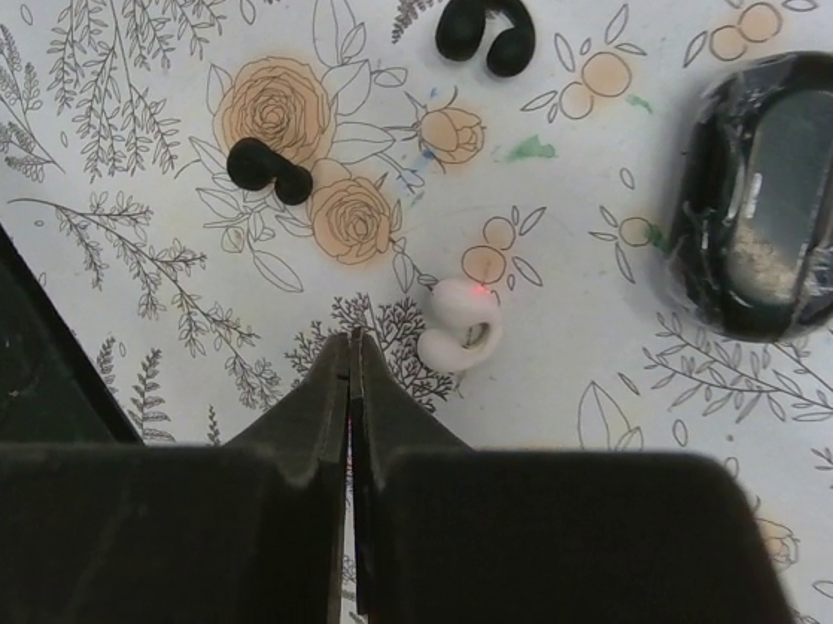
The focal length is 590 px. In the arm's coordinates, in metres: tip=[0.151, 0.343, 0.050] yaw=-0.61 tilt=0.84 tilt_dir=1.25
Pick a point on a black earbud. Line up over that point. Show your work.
Black earbud: at (461, 29)
Going straight down, the gripper lands at: (387, 326)
Error right in the picture ≈ 0.023 m
Error up in the picture ≈ 0.083 m
Picture right, in the arm's axes = (cos(yaw), sin(yaw)) = (cos(-0.61), sin(-0.61)) = (0.820, -0.573)
Picture up, in the arm's axes = (-sin(yaw), cos(yaw)) = (0.573, 0.820)
Move = error right · picture right + error up · picture up = 0.023 · (0.820, -0.573) + 0.083 · (0.573, 0.820) = (0.066, 0.055) m
New position = tip + move = (0.151, 0.343) + (0.066, 0.055) = (0.217, 0.398) m
Distance to move = √(0.066² + 0.055²) = 0.086 m
Lined up to begin with (within 0.02 m)? 0.086 ≥ 0.02, so no
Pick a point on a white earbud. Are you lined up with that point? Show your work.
White earbud: at (464, 304)
Going straight down, the gripper lands at: (387, 326)
Error right in the picture ≈ 0.024 m
Error up in the picture ≈ 0.008 m
Picture right, in the arm's axes = (cos(yaw), sin(yaw)) = (cos(-0.61), sin(-0.61)) = (0.820, -0.573)
Picture up, in the arm's axes = (-sin(yaw), cos(yaw)) = (0.573, 0.820)
Move = error right · picture right + error up · picture up = 0.024 · (0.820, -0.573) + 0.008 · (0.573, 0.820) = (0.024, -0.007) m
New position = tip + move = (0.151, 0.343) + (0.024, -0.007) = (0.175, 0.336) m
Distance to move = √(0.024² + (-0.007)²) = 0.025 m
Lined up (within 0.02 m)? 0.025 ≥ 0.02, so no
